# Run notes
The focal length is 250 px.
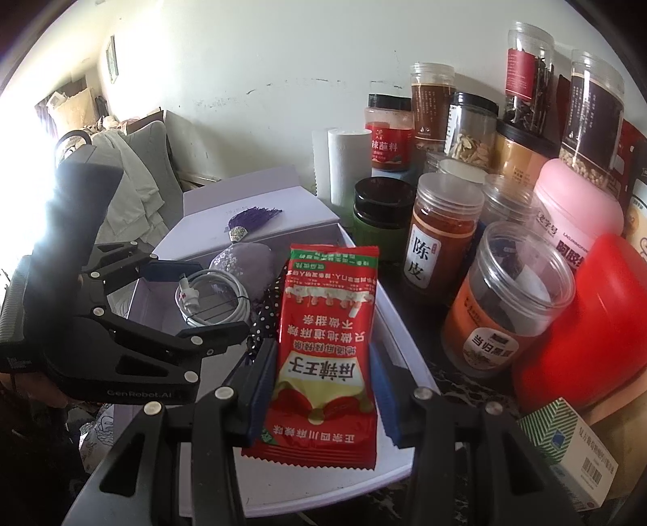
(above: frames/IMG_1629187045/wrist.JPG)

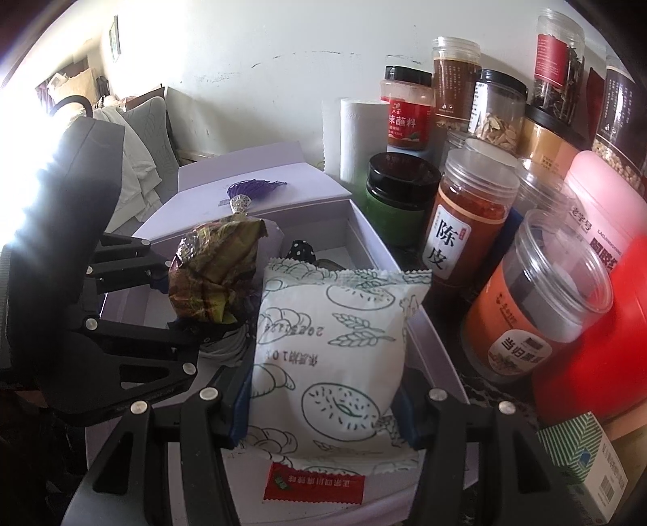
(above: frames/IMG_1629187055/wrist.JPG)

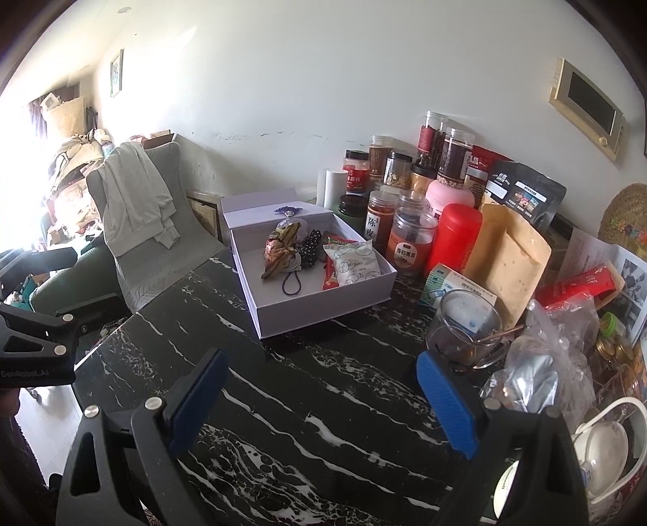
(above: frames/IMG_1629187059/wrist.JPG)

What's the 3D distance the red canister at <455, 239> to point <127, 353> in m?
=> 0.557m
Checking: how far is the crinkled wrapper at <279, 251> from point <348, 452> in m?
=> 0.300m
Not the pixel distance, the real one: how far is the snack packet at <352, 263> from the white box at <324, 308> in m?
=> 0.086m
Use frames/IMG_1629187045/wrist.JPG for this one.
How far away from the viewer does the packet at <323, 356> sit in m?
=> 0.117m
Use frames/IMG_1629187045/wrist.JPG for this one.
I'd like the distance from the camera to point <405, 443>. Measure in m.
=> 0.064m
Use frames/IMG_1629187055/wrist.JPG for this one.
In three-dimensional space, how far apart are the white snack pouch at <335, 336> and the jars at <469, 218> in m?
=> 0.131m
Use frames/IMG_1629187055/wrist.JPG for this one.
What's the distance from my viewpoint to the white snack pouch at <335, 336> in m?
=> 0.086m
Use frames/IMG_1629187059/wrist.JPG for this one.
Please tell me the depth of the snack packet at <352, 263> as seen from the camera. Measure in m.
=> 0.385m
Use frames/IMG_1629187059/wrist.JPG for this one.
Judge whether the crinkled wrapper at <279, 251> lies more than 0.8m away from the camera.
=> no
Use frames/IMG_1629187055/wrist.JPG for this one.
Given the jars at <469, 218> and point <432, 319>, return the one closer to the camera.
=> the jars at <469, 218>
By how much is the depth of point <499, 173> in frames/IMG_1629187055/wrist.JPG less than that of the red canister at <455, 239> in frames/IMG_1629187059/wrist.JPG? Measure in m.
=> 0.234m
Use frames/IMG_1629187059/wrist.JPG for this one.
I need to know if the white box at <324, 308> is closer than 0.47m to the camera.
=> yes
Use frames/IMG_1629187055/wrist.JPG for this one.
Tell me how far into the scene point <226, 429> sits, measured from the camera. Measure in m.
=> 0.062m
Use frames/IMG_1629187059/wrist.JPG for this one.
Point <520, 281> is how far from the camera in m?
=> 0.281m
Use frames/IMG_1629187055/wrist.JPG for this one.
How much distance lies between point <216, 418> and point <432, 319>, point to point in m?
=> 0.183m
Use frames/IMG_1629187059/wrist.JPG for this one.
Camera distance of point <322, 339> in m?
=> 0.343m
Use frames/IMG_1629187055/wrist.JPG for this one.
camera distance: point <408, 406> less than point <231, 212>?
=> yes
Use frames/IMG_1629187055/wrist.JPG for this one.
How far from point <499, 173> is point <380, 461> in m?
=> 0.193m
